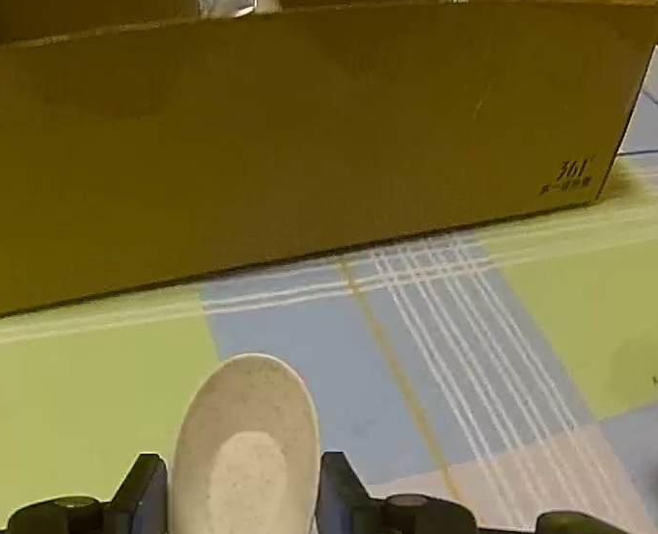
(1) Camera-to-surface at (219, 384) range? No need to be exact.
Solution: 15 cm
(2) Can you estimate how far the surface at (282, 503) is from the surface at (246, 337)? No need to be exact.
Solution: 16 cm
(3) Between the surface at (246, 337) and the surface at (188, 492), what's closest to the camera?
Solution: the surface at (188, 492)
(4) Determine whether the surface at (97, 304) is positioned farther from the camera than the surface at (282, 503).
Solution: yes
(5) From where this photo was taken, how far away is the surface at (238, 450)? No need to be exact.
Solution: 15 cm
